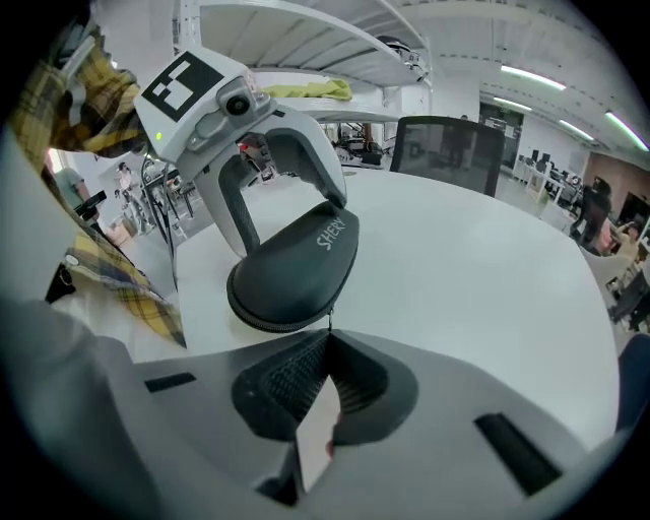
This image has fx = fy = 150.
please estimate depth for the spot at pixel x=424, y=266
I'd estimate 16.5 centimeters.

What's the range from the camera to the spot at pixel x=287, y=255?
The depth is 9.4 centimeters.

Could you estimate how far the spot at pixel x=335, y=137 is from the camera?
Close to 346.3 centimeters.

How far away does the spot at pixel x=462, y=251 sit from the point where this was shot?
It's 17.2 centimeters away.

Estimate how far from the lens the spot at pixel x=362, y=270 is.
Depth: 17.3 centimeters.

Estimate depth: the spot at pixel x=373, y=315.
It's roughly 13.3 centimeters from the lens.

